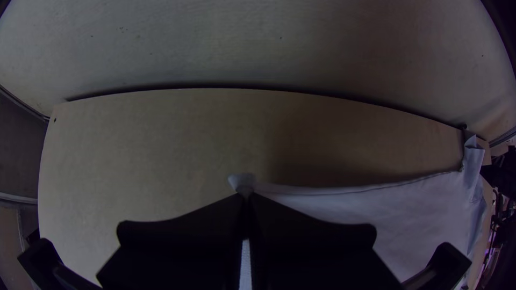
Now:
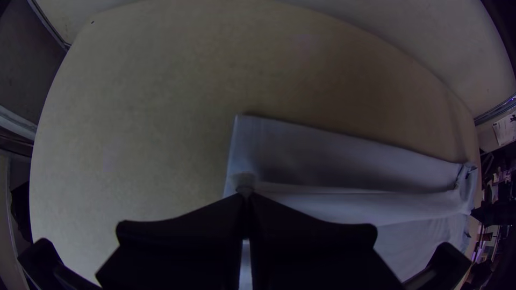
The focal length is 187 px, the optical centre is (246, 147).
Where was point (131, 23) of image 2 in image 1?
[87, 142]
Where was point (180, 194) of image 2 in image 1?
out of view
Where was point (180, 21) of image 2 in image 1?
[136, 154]
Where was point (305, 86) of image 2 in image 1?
hidden
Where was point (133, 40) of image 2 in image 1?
[93, 177]
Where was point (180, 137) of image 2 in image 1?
out of view
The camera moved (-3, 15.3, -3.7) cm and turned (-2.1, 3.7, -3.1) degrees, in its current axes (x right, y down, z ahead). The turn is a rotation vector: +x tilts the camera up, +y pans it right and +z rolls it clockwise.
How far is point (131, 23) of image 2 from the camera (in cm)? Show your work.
Same point in image 1: (87, 142)
Lens distortion: too large to triangulate
Depth ≈ 17.8 cm
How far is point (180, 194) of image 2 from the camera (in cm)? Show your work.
Same point in image 1: out of view, so can't triangulate
Depth ≈ 14.1 cm
